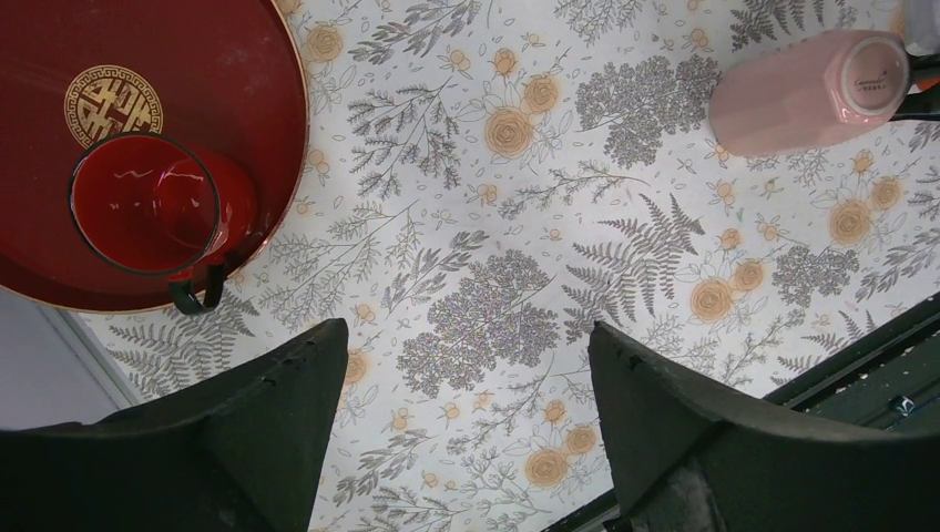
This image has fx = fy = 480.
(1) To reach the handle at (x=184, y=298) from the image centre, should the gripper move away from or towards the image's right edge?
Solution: away from
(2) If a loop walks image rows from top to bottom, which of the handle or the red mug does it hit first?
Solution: the red mug
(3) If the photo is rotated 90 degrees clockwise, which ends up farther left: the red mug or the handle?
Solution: the handle
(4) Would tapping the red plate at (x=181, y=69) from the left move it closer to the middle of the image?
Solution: yes
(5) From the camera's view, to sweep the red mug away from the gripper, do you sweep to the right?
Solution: no
